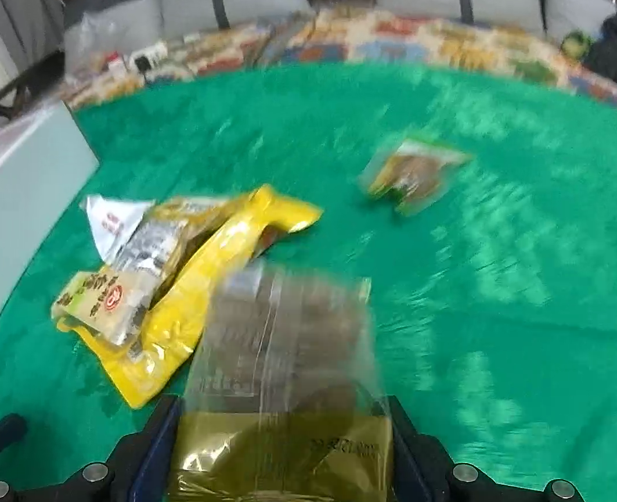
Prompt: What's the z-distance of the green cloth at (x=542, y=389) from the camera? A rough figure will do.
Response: about 6 inches

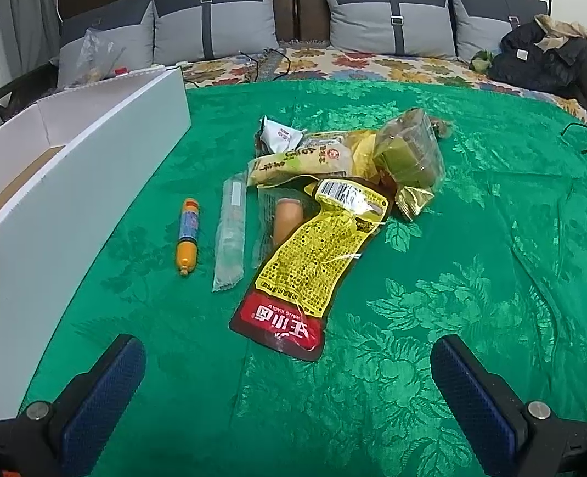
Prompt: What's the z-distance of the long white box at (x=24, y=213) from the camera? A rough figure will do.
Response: about 7 inches

